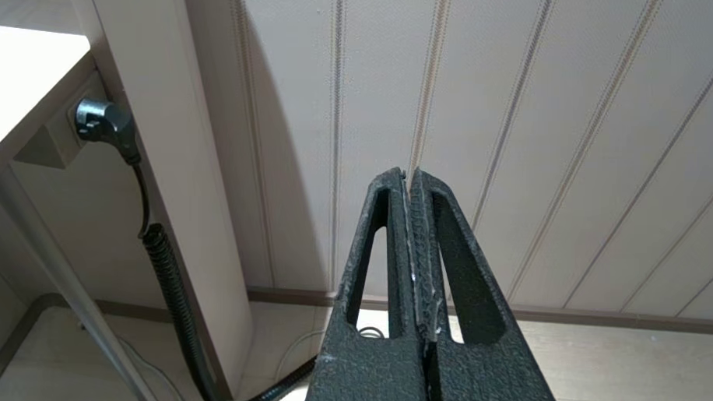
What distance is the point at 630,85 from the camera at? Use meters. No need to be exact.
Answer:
0.62 m.
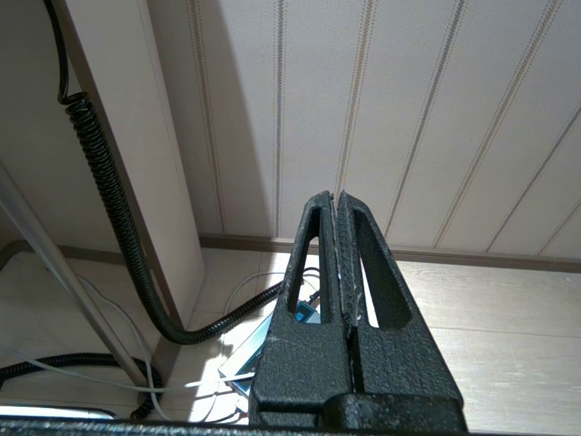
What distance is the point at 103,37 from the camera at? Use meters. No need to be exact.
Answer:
0.41 m.
